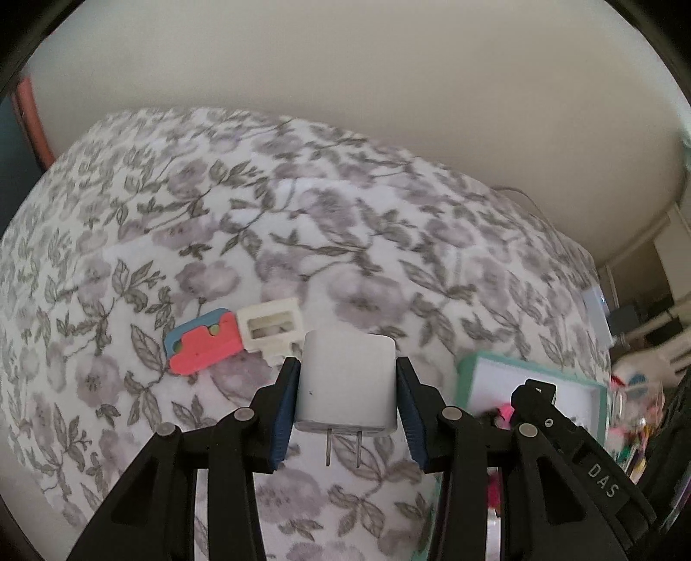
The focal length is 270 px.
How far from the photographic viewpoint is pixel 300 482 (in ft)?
0.59

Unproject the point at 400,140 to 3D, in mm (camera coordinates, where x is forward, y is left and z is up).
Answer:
(394, -98, 269)

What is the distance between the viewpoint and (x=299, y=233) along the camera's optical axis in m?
0.27

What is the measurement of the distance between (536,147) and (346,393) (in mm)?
492

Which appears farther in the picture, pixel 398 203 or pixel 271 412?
pixel 398 203

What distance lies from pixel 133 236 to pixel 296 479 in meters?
0.32

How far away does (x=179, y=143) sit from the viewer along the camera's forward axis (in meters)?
0.32

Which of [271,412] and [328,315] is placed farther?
[328,315]

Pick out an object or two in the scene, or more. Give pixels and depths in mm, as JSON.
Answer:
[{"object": "white plug charger", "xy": [345, 384], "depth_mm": 100}, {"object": "red-and-blue block", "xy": [204, 345], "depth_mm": 193}, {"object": "floral blanket", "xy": [303, 241], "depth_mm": 273}]

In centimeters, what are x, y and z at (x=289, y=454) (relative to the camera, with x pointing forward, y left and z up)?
(18.8, 4.5, -13.0)

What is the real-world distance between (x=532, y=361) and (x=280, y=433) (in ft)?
1.05

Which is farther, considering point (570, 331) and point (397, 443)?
point (570, 331)

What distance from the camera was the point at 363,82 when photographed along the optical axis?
32.1 centimetres

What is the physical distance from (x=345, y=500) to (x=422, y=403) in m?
0.17

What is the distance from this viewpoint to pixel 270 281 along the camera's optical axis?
24.9 cm

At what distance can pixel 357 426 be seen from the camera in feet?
0.30

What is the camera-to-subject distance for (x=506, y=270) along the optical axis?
30.8 cm

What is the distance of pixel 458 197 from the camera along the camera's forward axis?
1.165ft
